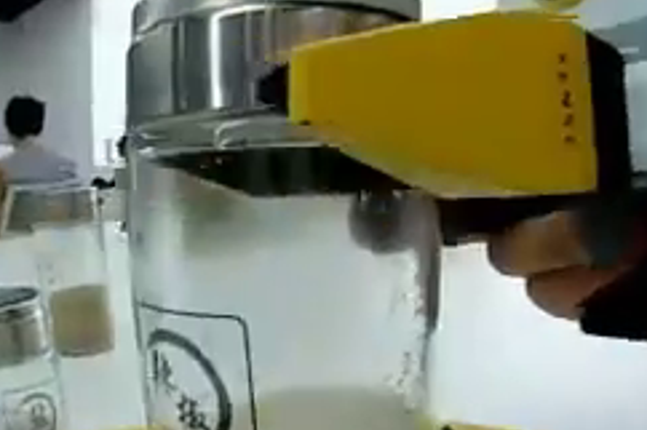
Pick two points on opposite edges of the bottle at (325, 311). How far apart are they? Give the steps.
Actual size ≈ 4.8 cm
Edges: (135, 311), (429, 311)
Size in the image = 429 − 135 = 294 px
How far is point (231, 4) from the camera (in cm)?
7.8
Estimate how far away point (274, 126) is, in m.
0.08
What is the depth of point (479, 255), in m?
0.65
